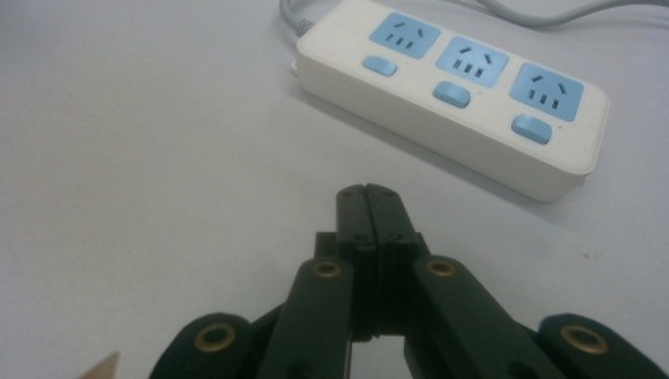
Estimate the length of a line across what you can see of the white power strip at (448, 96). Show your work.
Real size ≈ 16.2 cm
Edge pixels: (302, 39), (596, 154)
Apparent size = √((596 - 302)² + (154 - 39)²) = 316 px
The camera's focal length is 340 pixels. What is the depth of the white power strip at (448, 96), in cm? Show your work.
Depth = focal length × real size / apparent size = 340 × 16.2 / 316 = 17.4 cm
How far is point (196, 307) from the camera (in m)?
0.15
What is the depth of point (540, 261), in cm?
16.4
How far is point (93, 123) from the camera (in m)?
0.20
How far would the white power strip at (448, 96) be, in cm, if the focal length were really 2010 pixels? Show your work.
Depth = focal length × real size / apparent size = 2010 × 16.2 / 316 = 103.0 cm
